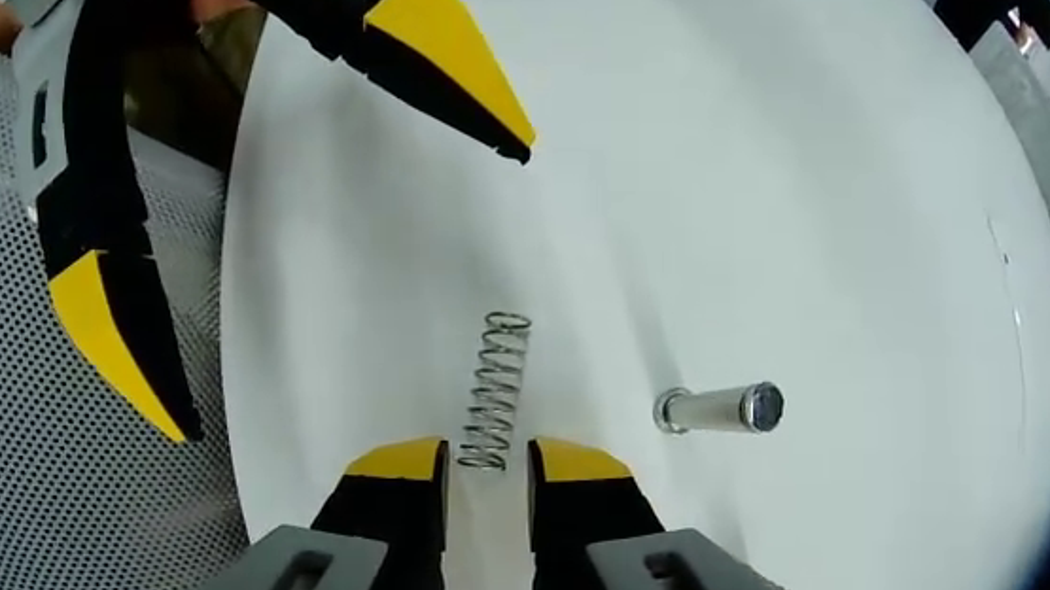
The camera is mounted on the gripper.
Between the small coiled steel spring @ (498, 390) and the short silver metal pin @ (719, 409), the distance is 7.1 centimetres.
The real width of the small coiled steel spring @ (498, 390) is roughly 1.6 centimetres.
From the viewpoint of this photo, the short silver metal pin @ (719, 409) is 8.0 centimetres away.
